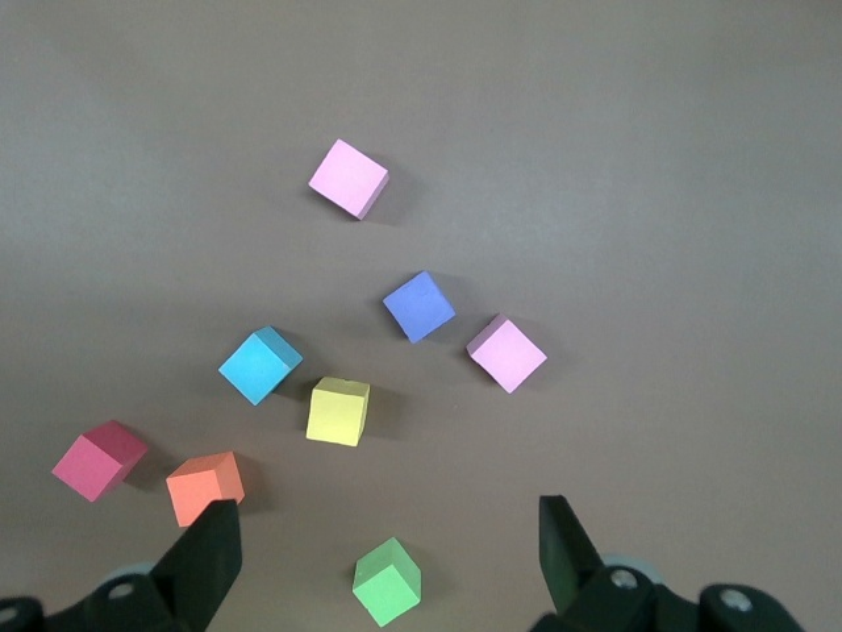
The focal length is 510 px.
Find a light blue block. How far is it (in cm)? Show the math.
Position in the image: (265, 358)
Opposite edges: (236, 388), (283, 340)
Apparent span = √((283 - 236)² + (388 - 340)²) = 67 px
Physical span ≈ 7.4 cm
Distance from the camera = focal length · physical span / apparent span = 510 · 7.4 / 67 = 56.3 cm
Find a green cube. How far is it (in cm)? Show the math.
Position in the image: (387, 578)
Opposite edges: (360, 602), (413, 563)
Apparent span = √((413 - 360)² + (602 - 563)²) = 66 px
Physical span ≈ 7.8 cm
Distance from the camera = focal length · physical span / apparent span = 510 · 7.8 / 66 = 60.3 cm
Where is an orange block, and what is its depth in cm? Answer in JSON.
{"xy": [205, 479], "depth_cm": 58.4}
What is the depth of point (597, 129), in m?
0.592
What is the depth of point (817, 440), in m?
0.634
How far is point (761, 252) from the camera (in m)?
0.606
